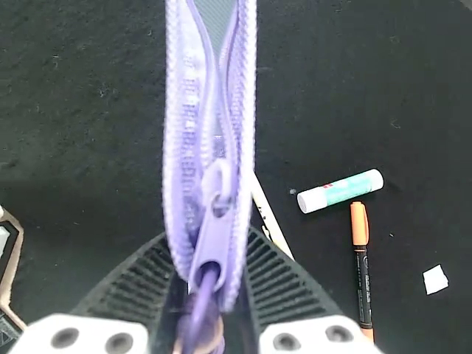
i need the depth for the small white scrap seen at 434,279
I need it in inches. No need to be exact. 13 inches or so.
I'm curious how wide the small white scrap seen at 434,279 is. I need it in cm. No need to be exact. Around 2 centimeters across.
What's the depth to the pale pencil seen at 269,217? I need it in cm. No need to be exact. The camera is 31 centimeters from the pale pencil seen at 269,217.
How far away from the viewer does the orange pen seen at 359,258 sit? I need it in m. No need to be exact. That's 0.31 meters.
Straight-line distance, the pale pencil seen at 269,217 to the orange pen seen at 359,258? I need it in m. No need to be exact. About 0.09 meters.
